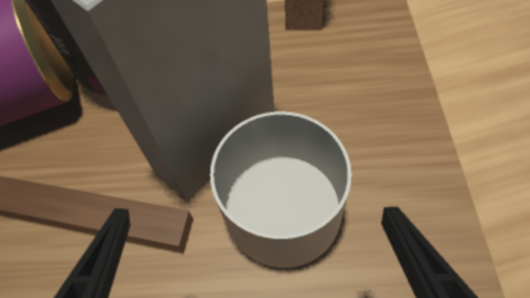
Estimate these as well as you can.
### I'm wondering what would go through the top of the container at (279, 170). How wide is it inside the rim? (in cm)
5.2

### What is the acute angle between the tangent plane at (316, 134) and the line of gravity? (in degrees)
0

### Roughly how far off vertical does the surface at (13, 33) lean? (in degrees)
57

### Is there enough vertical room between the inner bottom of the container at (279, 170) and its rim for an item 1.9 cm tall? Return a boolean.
True

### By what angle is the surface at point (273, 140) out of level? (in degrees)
90

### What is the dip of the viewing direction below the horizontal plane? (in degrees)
61

